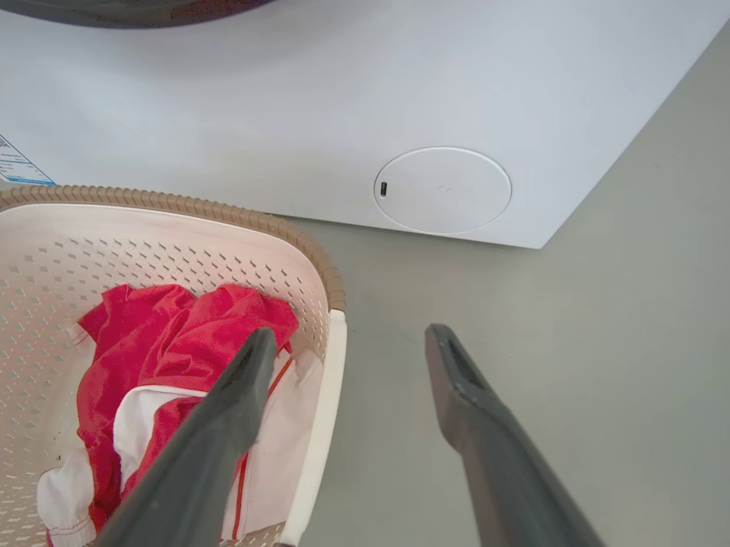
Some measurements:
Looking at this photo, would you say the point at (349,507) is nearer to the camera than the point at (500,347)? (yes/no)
yes
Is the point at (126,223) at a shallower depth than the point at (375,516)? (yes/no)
yes
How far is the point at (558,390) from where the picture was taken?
12.7 in
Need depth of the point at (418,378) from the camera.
12.8 in
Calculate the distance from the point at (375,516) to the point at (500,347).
6.9 in
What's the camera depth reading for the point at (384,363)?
13.0 in
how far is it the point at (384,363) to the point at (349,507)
4.6 in
